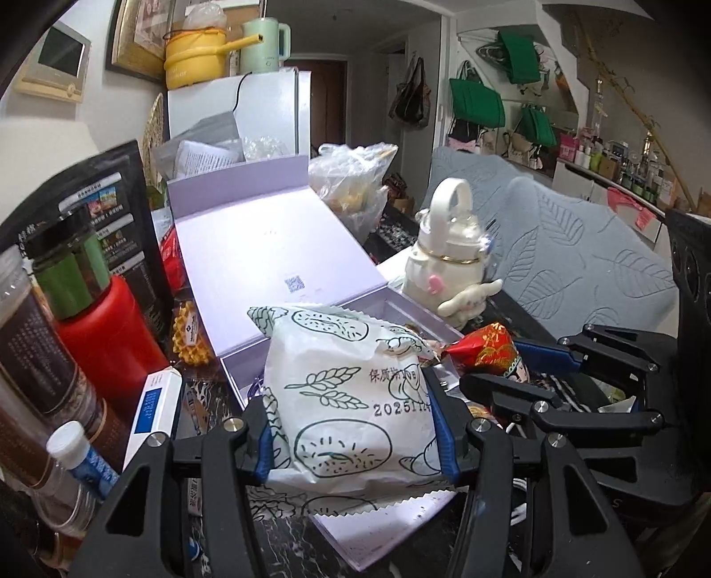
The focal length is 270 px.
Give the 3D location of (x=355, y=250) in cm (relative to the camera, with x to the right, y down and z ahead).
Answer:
(0.1, -6.8, 36.2)

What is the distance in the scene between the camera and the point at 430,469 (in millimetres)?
74

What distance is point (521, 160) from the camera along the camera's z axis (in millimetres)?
1851

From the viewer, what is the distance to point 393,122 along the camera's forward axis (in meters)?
2.301

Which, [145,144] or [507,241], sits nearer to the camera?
[145,144]

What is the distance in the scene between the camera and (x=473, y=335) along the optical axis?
0.426ft

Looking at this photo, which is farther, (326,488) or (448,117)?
(448,117)

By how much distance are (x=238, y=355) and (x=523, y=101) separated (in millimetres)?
2696

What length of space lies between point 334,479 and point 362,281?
28.2cm

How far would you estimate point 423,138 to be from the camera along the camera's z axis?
6.096 ft

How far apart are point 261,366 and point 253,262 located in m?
0.121

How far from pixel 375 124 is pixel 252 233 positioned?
3.054 metres

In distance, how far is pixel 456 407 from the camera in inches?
3.40

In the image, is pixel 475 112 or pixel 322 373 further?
pixel 475 112

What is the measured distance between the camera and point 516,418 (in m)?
0.099

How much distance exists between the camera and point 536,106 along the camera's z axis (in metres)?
1.528

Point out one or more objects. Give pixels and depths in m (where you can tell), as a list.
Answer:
- open lilac box (276, 249): 0.327 m
- blue-white carton (153, 414): 0.159 m
- black pouch (116, 214)
- grey sofa (578, 254): 0.400 m
- white bread packet (342, 400): 0.076 m
- red flask (107, 338)

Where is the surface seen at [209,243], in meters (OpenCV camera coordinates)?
(-0.183, -0.073, 0.305)
